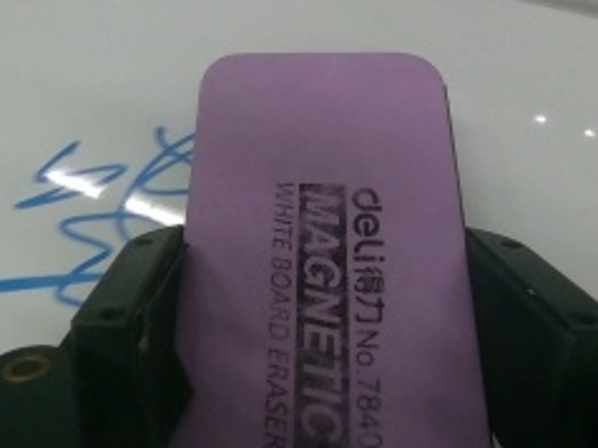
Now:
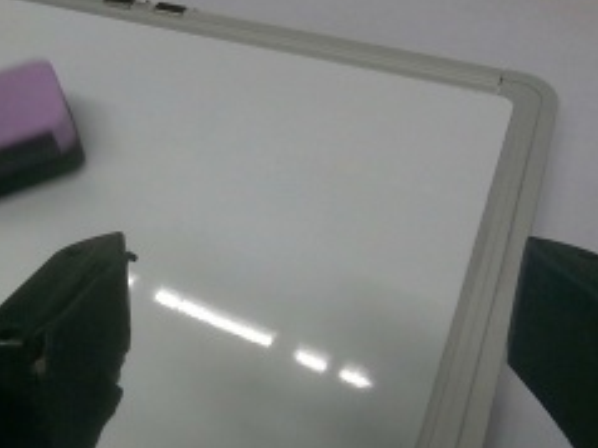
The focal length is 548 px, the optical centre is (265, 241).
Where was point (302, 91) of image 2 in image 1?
[519, 67]
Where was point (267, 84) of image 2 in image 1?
[454, 51]
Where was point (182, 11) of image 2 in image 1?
out of view
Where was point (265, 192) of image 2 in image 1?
hidden
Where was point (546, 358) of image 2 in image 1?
on the gripper
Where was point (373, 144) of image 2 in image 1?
out of view
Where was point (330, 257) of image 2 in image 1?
out of view
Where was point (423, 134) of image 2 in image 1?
out of view
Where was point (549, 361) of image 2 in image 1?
on the gripper
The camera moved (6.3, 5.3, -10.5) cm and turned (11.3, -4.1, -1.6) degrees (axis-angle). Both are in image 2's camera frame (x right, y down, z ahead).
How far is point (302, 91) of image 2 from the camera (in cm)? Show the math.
Same point in image 1: (519, 67)
Lens distortion: small
Without the rotation = (519, 67) rotated by (-11.3, 4.1, 1.6) degrees = (560, 184)
Parallax in x = 560 − 302 = 258 px
Pixels from centre = 560 − 265 = 295 px
Depth = (focal length × move right − pixels from centre × move ahead) / parallax = (548 × 6.3 − 295 × (-10.5)) / 258 = (3452.4 − (-3097.5)) / 258 = 6549.9 / 258 = 25.4 cm
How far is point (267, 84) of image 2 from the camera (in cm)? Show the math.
Same point in image 1: (454, 51)
Lens distortion: small
Without the rotation = (454, 51) rotated by (-11.3, 4.1, 1.6) degrees = (493, 168)
Parallax in x = 493 − 267 = 226 px
Pixels from centre = 493 − 265 = 228 px
Depth = (focal length × move right − pixels from centre × move ahead) / parallax = (548 × 6.3 − 228 × (-10.5)) / 226 = (3452.4 − (-2394)) / 226 = 5846.4 / 226 = 25.9 cm
